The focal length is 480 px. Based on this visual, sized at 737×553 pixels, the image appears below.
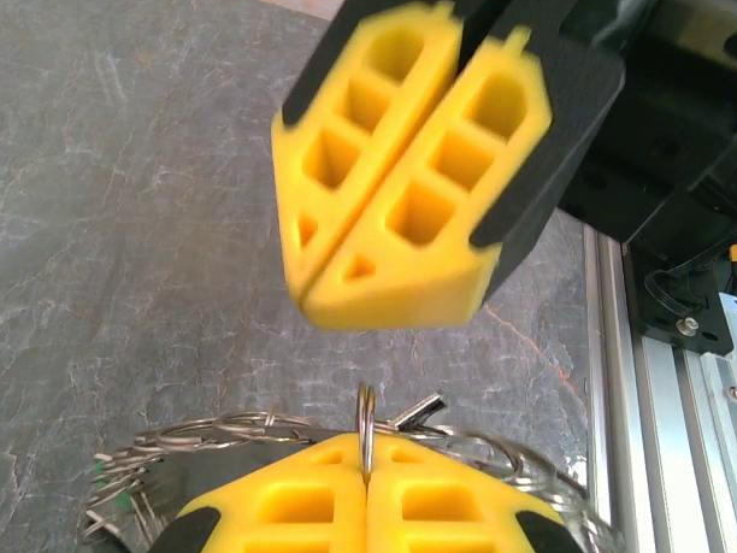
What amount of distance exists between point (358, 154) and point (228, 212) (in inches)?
10.73

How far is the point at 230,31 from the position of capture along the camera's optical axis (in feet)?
1.724

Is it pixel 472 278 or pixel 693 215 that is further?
pixel 693 215

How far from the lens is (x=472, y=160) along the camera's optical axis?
0.291 ft

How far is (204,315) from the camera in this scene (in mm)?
286

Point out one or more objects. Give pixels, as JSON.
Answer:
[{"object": "metal blade", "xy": [420, 409]}, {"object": "small split ring", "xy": [366, 413]}]

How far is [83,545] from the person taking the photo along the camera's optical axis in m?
0.201

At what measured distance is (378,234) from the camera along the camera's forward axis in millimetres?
88

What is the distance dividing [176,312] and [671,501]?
303 mm

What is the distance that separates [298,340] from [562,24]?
0.758 ft

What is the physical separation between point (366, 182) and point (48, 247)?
0.291m

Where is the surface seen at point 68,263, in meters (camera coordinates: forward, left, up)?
(0.292, 0.189, 0.008)

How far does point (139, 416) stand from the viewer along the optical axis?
240 mm

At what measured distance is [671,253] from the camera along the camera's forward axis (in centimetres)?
36.6

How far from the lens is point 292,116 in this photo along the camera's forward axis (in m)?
0.096

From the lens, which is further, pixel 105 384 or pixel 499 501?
pixel 105 384

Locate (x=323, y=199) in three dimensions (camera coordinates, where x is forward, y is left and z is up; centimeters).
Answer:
(9.2, 0.9, 1.5)

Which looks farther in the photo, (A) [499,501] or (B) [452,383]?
(B) [452,383]
